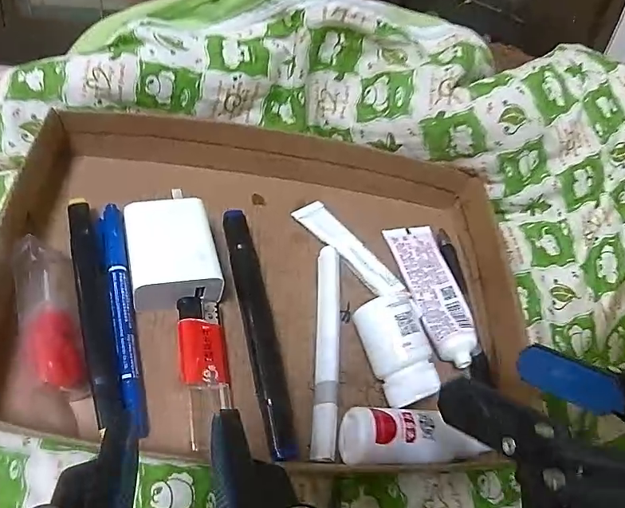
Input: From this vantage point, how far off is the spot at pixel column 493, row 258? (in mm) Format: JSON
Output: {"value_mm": 317}
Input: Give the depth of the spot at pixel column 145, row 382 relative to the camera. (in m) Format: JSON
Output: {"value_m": 0.222}
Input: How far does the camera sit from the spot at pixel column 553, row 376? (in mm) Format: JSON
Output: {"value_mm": 201}
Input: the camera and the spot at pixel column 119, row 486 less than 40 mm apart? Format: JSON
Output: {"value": false}
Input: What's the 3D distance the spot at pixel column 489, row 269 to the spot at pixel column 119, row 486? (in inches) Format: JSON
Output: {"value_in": 11.4}
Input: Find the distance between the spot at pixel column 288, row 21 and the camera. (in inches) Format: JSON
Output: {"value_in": 13.0}
